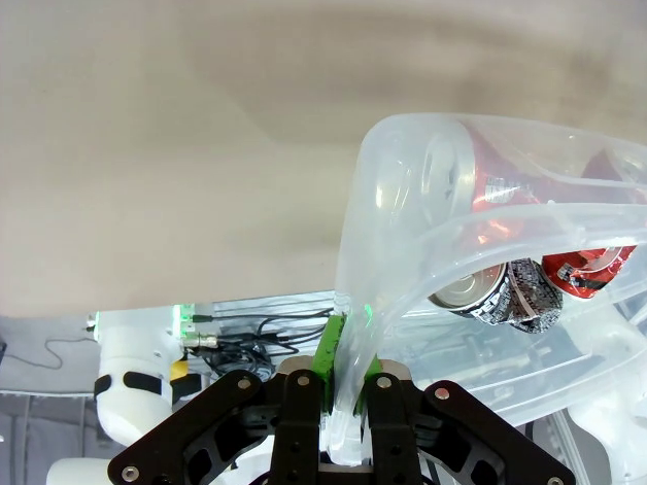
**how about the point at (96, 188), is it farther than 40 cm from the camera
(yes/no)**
no

